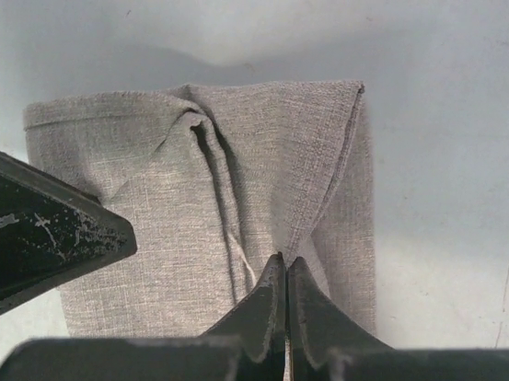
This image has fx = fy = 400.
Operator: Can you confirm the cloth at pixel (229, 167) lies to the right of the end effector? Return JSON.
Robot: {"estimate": false}
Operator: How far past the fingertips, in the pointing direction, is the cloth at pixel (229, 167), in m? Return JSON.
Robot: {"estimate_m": 0.049}
